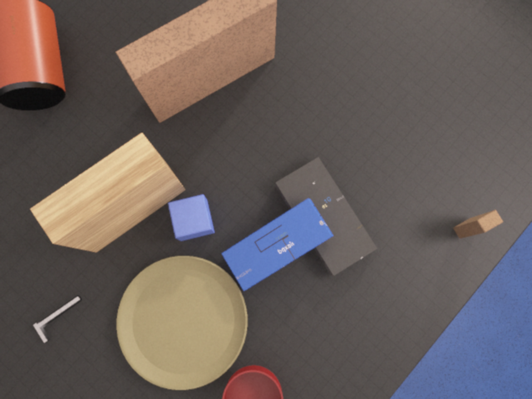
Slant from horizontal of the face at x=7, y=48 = 6°
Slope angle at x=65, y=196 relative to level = 0°
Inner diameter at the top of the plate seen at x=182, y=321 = 14.0 centimeters
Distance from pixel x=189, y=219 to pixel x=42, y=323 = 20.3 centimeters
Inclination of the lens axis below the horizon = 80°
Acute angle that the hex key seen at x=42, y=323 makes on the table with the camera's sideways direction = 35°
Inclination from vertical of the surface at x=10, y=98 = 0°
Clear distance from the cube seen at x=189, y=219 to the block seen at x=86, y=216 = 1.0 centimeters
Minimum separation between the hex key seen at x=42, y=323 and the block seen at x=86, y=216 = 5.1 centimeters
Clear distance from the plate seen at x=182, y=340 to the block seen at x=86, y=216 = 5.1 centimeters
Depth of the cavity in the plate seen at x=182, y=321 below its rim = 0.9 centimeters
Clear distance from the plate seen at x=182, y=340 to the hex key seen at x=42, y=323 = 4.6 centimeters
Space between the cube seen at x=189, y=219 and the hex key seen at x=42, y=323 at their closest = 12.9 centimeters
